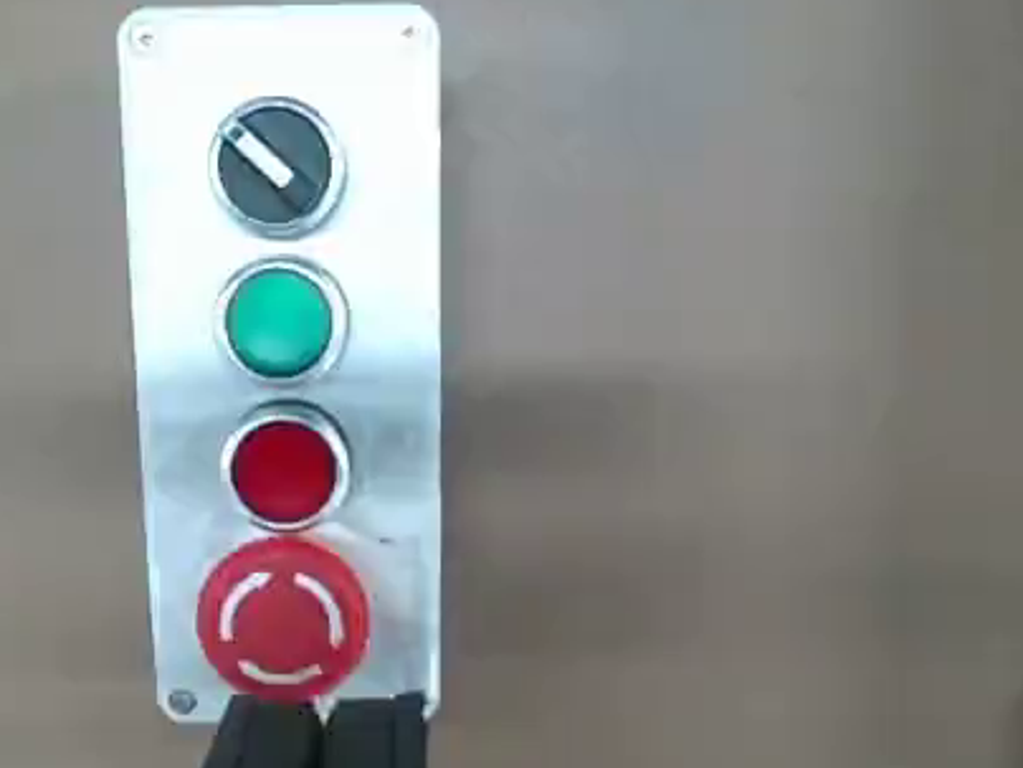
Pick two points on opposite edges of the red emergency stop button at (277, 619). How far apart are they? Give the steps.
True size ≈ 3.7 cm
Opposite edges: (198, 619), (368, 619)
Apparent size = 368 − 198 = 170 px
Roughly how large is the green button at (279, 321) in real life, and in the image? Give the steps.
True size ≈ 2.4 cm
Opposite edges: (279, 267), (279, 378)
Apparent size = 378 − 267 = 111 px
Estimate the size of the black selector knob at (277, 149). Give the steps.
True size ≈ 2.7 cm
Opposite edges: (277, 102), (277, 234)
Apparent size = 234 − 102 = 132 px
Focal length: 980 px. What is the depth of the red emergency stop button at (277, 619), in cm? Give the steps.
Distance = focal length × true size ÷ apparent size = 980 × 3.7 ÷ 170 = 21.3 cm
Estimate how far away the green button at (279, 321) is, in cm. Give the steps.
Distance = focal length × true size ÷ apparent size = 980 × 2.4 ÷ 111 = 21.2 cm
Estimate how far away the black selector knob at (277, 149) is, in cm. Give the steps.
Distance = focal length × true size ÷ apparent size = 980 × 2.7 ÷ 132 = 20.0 cm
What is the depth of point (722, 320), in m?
0.289
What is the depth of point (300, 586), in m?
0.217
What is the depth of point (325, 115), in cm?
21.4
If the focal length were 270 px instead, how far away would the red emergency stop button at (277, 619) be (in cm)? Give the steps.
Distance = focal length × true size ÷ apparent size = 270 × 3.7 ÷ 170 = 5.9 cm
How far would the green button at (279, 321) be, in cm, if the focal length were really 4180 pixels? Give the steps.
Distance = focal length × true size ÷ apparent size = 4180 × 2.4 ÷ 111 = 90.4 cm
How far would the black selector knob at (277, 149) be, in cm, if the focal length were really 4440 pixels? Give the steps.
Distance = focal length × true size ÷ apparent size = 4440 × 2.7 ÷ 132 = 90.8 cm
